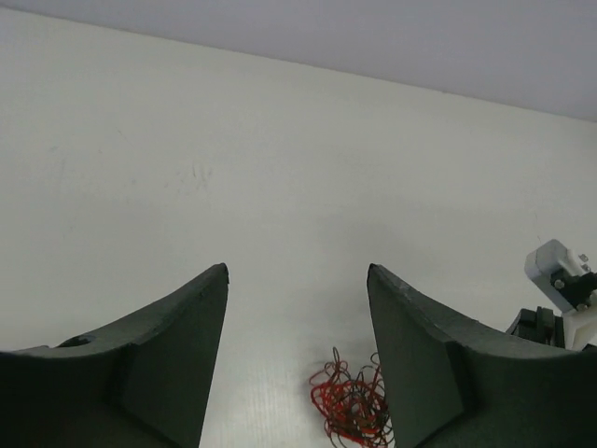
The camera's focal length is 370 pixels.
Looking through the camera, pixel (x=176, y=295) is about 10.6 centimetres away.
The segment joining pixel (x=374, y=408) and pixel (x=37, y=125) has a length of 49.0 centimetres.
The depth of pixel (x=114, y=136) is 44.4 centimetres.
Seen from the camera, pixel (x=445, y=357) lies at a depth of 7.1 centimetres.
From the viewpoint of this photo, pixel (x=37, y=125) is 42.2 centimetres away.
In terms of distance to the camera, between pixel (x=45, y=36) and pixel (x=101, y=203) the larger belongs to pixel (x=45, y=36).
